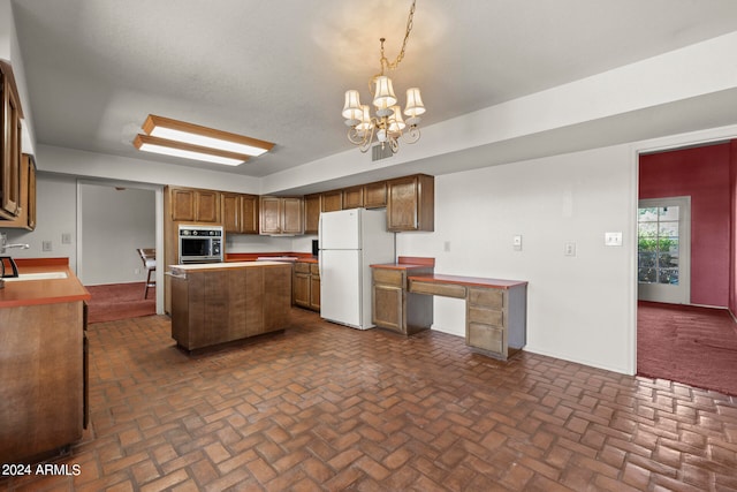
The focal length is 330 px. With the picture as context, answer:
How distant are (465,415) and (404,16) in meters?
2.44

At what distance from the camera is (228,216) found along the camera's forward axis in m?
5.61

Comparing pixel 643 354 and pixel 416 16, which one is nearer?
pixel 416 16

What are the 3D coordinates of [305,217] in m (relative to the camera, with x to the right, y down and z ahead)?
(-1.14, -0.52, 6.04)

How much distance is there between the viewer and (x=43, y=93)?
265cm

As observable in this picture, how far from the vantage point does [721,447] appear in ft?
6.23

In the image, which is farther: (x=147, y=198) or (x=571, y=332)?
(x=147, y=198)

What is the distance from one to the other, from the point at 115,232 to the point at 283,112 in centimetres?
762

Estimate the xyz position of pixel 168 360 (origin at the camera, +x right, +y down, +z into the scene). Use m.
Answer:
(-1.95, 1.11, 3.24)

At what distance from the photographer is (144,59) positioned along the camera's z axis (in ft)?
7.14

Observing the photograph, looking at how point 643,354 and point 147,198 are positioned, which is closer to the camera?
point 643,354

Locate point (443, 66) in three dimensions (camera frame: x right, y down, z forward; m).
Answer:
(0.51, -1.23, 2.27)

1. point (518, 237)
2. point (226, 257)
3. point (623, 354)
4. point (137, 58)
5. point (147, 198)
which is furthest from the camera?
point (147, 198)

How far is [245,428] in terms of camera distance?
6.81ft

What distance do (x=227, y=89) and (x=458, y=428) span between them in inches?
116

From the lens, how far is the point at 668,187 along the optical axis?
19.3 feet

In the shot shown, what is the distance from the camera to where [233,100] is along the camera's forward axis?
2822mm

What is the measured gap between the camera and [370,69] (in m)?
2.32

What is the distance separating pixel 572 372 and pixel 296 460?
2.53 metres

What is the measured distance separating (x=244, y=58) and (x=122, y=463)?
2.46 metres

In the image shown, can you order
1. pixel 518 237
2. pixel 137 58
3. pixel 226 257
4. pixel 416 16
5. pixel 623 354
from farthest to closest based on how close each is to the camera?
pixel 226 257 → pixel 518 237 → pixel 623 354 → pixel 137 58 → pixel 416 16

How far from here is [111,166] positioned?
14.7 ft

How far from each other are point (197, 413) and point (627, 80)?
3666 millimetres
